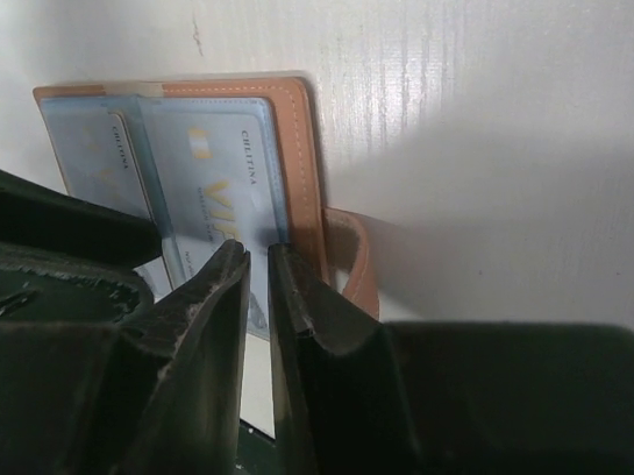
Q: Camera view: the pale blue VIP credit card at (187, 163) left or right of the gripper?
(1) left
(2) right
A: 1
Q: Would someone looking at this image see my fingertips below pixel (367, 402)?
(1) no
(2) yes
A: 1
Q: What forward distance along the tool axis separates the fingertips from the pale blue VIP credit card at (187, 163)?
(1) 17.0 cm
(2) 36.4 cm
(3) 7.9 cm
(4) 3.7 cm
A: 4
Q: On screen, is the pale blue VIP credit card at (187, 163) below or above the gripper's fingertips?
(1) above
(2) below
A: 1
